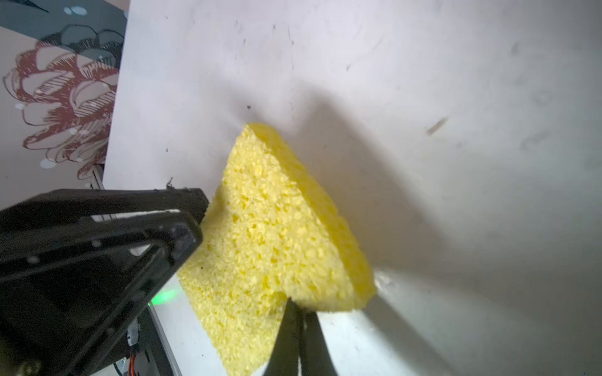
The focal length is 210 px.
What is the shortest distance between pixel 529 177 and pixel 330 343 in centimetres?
11.3

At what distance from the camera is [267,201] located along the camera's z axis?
0.09 m

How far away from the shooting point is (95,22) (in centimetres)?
33.7

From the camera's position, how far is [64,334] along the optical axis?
0.08 meters

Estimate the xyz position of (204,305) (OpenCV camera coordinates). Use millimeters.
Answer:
(-58, 68, 129)

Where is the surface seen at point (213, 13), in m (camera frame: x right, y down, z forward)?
(-0.073, -0.136, 0.179)

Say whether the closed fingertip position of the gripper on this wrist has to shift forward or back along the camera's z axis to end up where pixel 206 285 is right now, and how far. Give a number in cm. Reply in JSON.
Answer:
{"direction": "forward", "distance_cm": 3.0}

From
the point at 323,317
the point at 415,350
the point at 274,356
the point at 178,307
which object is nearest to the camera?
the point at 274,356

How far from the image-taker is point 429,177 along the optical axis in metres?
0.09

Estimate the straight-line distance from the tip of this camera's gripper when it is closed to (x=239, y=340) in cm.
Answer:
4.5

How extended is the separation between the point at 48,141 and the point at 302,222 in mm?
529

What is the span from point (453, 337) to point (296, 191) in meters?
0.08

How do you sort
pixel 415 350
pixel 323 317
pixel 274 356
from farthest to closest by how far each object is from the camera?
pixel 323 317 → pixel 415 350 → pixel 274 356

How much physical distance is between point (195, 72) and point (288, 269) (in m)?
0.19

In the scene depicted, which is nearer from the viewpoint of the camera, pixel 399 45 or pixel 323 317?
pixel 399 45

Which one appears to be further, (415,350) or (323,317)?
(323,317)

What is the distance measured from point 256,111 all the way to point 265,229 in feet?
0.29

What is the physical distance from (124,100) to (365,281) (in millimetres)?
407

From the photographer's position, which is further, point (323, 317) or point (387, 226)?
point (323, 317)

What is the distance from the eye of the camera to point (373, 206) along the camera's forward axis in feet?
0.33

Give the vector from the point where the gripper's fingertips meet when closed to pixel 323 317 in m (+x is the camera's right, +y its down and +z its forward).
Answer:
(0.013, 0.018, 0.024)

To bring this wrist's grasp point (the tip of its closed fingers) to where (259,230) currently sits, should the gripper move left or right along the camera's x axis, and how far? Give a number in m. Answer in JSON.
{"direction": "left", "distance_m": 0.018}

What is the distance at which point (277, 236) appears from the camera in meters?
0.09

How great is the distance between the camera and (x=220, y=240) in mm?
111

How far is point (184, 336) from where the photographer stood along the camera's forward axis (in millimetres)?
211

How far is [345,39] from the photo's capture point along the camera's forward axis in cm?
10.7

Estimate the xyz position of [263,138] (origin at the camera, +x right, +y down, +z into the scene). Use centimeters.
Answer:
(-1.5, -1.9, 9.0)
